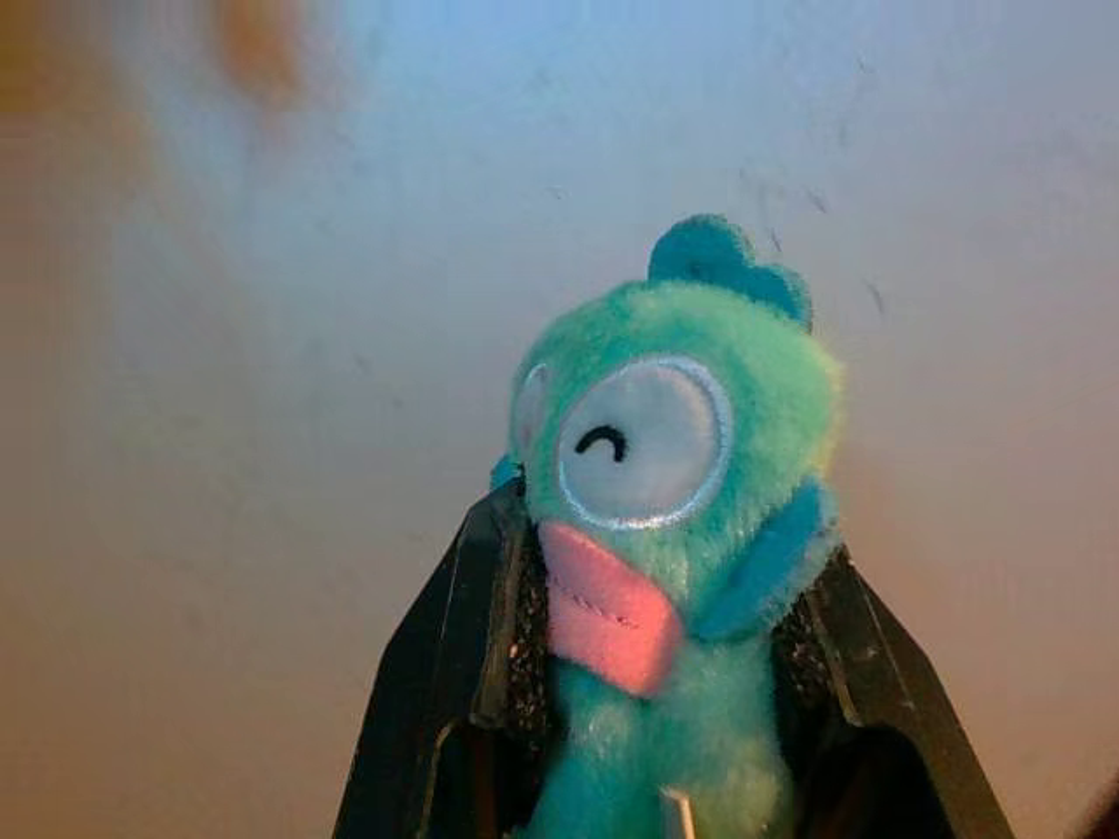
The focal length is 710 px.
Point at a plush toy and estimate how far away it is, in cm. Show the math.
Location: (674, 411)
Opposite edges: (537, 526), (833, 526)
Span in the image = 833 - 537 = 296 px
Real span ~ 3.2 cm
Distance from the camera = focal length * real span / span in the image = 710 * 3.2 / 296 = 7.7 cm
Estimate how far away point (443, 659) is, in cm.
7.2
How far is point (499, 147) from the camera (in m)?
0.193
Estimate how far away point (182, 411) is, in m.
0.233
